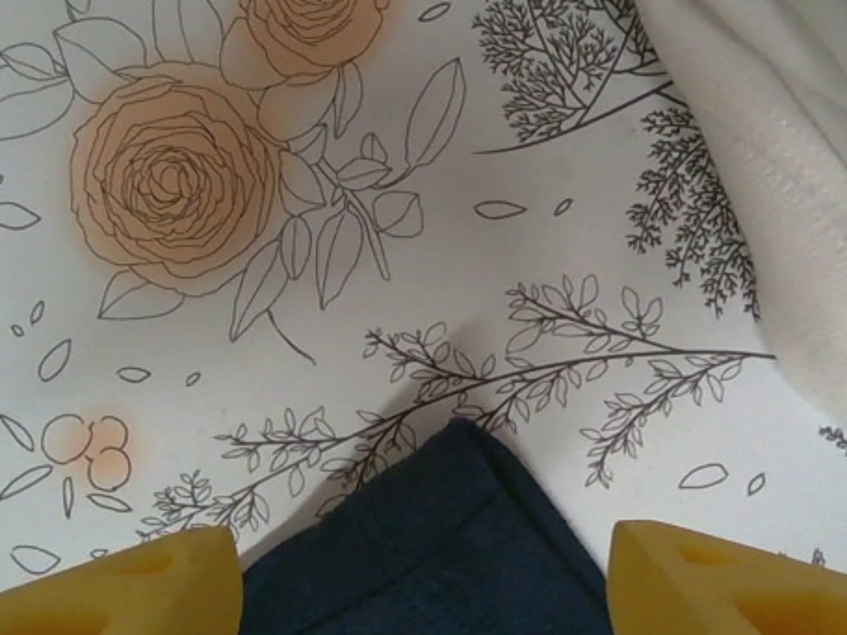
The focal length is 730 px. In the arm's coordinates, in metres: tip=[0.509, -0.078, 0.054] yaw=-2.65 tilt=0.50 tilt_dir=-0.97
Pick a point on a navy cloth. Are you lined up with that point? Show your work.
Navy cloth: at (441, 602)
Where the gripper would land: (434, 494)
Gap right in the image ≈ 0.001 m
Gap up in the image ≈ -0.020 m
Image right, in the arm's axes = (cos(yaw), sin(yaw)) = (cos(-2.65), sin(-2.65)) = (-0.882, -0.472)
Image up, in the arm's axes = (-sin(yaw), cos(yaw)) = (0.472, -0.882)
Move = gap right * image right + gap up * image up = 0.001 * (-0.882, -0.472) + (-0.020) * (0.472, -0.882) = (-0.010, 0.017) m
Target = tip + move = (0.509, -0.078) + (-0.010, 0.017) = (0.499, -0.061) m
Distance to move = sqrt((-0.010)^2 + 0.017^2) = 0.01972 m
Lined up (within 0.02 m)? 0.01972 < 0.02, so yes
